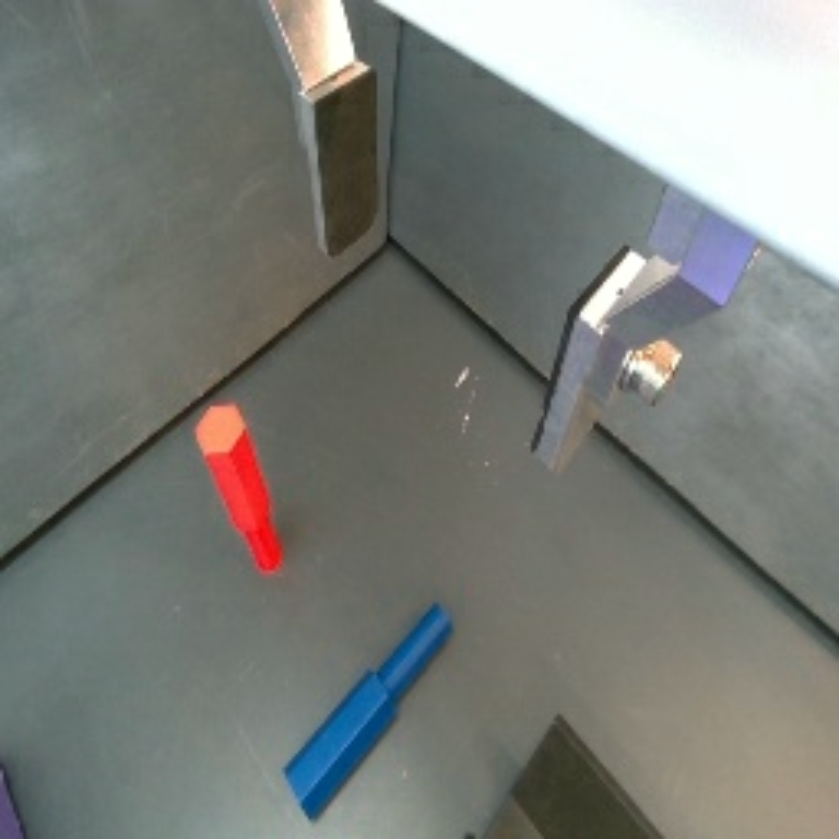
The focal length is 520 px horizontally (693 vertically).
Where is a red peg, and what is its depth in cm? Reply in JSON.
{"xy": [244, 486], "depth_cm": 24.5}
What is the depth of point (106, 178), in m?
0.321
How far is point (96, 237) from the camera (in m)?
0.320
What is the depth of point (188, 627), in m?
0.292
